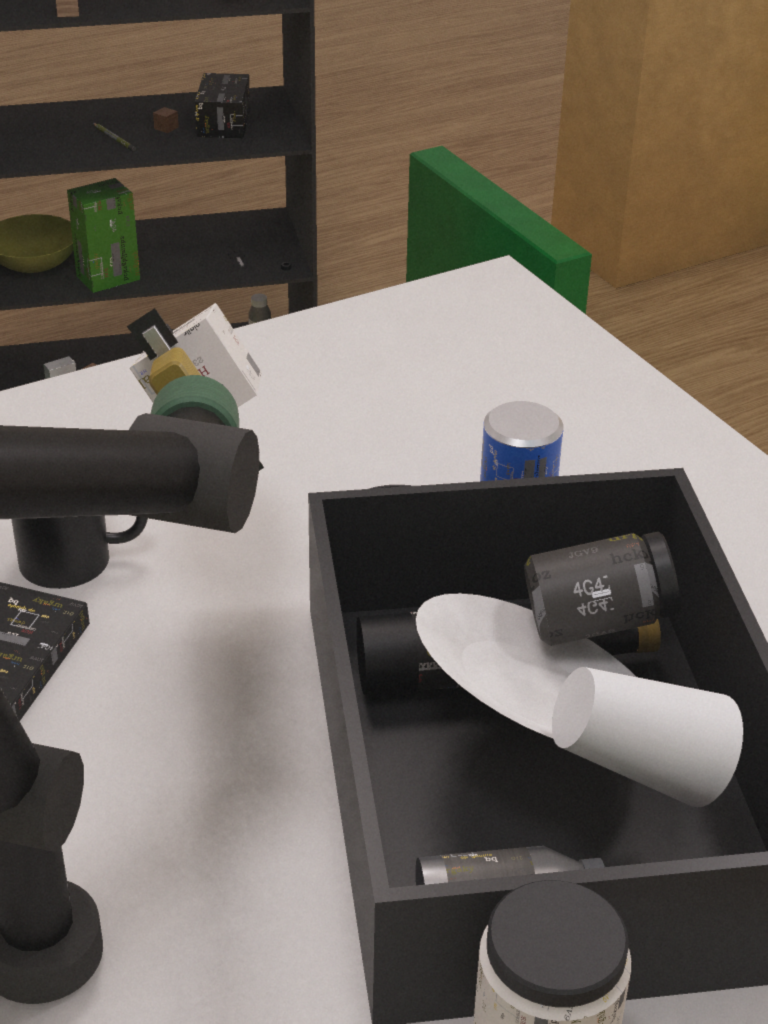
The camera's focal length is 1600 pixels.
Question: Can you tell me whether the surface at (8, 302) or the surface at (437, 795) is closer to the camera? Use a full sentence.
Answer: Comparing the surface at (8, 302) and the surface at (437, 795), the smaller distance from the camera belongs to the surface at (437, 795).

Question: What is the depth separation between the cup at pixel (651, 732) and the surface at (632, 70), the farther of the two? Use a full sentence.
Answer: Depth-wise, the surface at (632, 70) exceeds the cup at pixel (651, 732) by 2.01m.

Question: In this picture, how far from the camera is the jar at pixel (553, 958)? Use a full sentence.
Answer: In this image, the depth of the jar at pixel (553, 958) is roughly 0.88m.

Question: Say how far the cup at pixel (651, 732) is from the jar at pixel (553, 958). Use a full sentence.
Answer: distance from the cup at pixel (651, 732) to the jar at pixel (553, 958) is roughly 0.18m

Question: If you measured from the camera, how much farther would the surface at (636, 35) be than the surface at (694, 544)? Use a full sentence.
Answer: The surface at (636, 35) is more remote from the camera than the surface at (694, 544) by 1.74m.

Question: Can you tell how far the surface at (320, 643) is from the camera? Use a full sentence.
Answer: The range from the camera to the surface at (320, 643) is 1.22m.

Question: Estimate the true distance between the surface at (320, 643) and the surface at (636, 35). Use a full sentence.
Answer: The estimated distance from the surface at (636, 35) to the surface at (320, 643) is 2.07m.

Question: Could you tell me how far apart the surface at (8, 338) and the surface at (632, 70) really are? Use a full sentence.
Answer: As the crow flies, the surface at (8, 338) to the surface at (632, 70) is 1.29m.

